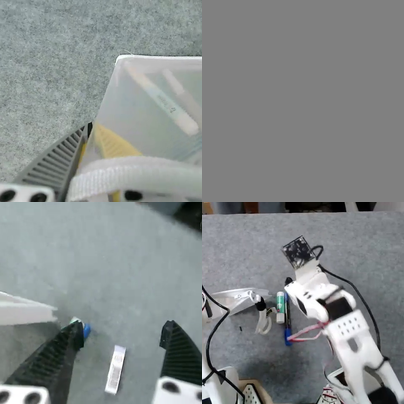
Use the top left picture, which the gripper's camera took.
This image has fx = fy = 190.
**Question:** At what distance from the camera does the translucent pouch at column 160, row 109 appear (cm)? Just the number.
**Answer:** 18.7

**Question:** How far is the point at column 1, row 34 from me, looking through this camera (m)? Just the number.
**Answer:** 0.241

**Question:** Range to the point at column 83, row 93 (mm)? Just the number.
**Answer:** 256

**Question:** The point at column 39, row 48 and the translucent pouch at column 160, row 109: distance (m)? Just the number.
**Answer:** 0.166

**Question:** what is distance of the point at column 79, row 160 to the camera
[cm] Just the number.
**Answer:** 8.5

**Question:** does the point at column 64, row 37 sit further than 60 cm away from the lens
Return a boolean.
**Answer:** false

